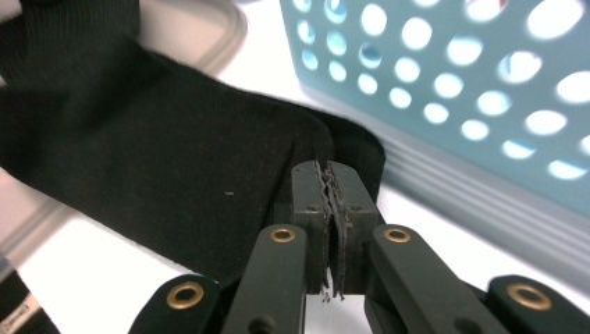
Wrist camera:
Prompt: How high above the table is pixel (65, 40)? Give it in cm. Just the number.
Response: 1.5

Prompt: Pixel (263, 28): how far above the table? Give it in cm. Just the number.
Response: 0.0

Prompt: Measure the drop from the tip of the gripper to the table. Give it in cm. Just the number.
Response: 1.7

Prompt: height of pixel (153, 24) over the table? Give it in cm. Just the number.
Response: 0.0

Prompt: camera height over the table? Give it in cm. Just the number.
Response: 12.0

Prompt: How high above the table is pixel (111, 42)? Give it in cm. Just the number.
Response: 1.7

